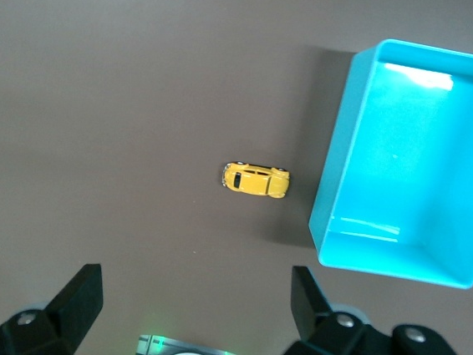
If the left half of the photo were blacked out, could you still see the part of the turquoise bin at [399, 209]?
yes
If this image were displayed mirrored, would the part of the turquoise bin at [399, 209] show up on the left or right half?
left
